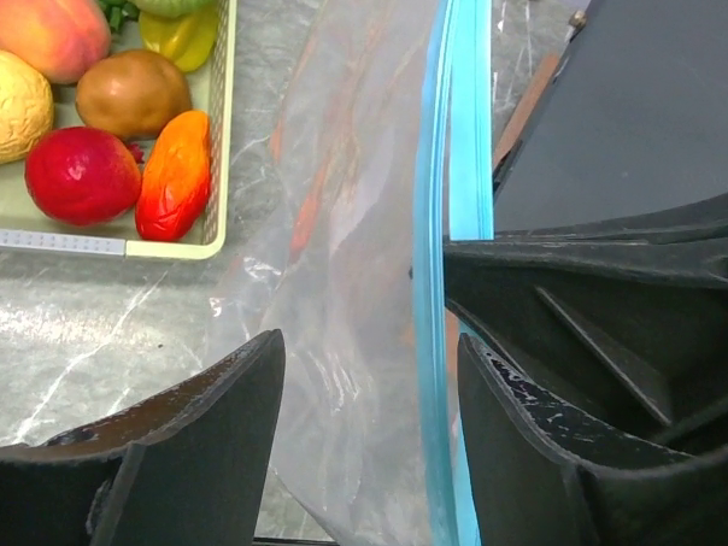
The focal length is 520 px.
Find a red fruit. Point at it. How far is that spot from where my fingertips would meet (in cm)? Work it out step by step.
Where the fingertips would meet: pixel (369, 344), depth ≈ 14.9 cm
Red fruit: pixel (82, 174), depth ≈ 36.1 cm
Forward = object depth - fingertip depth = 36.1 - 14.9 = 21.2 cm
Right of the fingertips ≈ -21.0 cm
Down from the fingertips ≈ -9.3 cm
Straight-line distance = sqrt(forward^2 + right^2 + down^2) = sqrt(21.2^2 + (-21.0)^2 + (-9.3)^2) = 31.3 cm
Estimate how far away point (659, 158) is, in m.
0.29
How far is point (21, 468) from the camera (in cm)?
4.4
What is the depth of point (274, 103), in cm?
50.9
